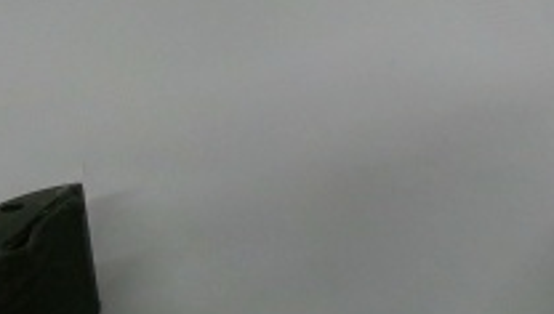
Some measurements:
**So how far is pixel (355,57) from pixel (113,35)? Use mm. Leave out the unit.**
59

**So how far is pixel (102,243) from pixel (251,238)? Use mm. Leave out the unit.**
31

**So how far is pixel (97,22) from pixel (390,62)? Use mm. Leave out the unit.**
72

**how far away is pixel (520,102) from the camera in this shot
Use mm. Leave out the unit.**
129

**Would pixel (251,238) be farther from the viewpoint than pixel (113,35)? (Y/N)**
N

